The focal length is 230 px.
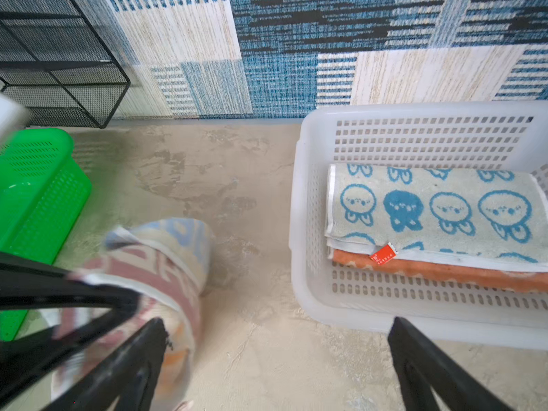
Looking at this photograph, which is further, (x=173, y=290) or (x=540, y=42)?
(x=540, y=42)

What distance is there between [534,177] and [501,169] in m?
0.04

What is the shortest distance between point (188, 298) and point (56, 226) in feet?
1.12

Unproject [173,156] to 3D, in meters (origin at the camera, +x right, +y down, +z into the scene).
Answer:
(-0.206, -0.095, 0.476)

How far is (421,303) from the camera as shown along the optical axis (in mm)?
289

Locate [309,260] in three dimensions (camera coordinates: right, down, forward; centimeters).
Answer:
(3.8, 5.5, 24.6)

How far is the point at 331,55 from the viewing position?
41.0 centimetres

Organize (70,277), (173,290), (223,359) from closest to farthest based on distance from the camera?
(70,277) < (173,290) < (223,359)

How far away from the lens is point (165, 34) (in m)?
0.42

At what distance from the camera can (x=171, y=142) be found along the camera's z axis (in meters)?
0.50

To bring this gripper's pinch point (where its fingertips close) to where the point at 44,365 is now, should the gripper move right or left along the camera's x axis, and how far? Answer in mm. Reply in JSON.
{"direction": "left", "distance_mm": 118}

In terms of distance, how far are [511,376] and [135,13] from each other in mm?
712

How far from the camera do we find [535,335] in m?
0.17

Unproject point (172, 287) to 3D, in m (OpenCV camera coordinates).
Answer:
(-0.079, 0.060, 0.182)

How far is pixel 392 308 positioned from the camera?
29.1 centimetres

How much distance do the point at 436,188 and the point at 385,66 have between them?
0.23m

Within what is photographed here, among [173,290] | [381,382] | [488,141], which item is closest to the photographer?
[173,290]

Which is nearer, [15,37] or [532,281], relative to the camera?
[532,281]

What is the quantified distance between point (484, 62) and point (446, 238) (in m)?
0.31

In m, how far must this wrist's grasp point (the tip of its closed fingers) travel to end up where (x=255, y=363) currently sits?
0.23

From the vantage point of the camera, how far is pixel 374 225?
303mm

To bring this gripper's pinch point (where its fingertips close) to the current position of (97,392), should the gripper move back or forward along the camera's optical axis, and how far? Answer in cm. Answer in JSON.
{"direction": "back", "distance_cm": 3.3}

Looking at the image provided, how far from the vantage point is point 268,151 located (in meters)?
0.45

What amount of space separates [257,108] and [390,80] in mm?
272

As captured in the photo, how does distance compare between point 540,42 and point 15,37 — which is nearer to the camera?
point 540,42

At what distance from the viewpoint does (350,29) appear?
14.75 inches

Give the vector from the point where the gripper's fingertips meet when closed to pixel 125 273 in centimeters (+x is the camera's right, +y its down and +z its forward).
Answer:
(-10.1, -0.6, 6.5)
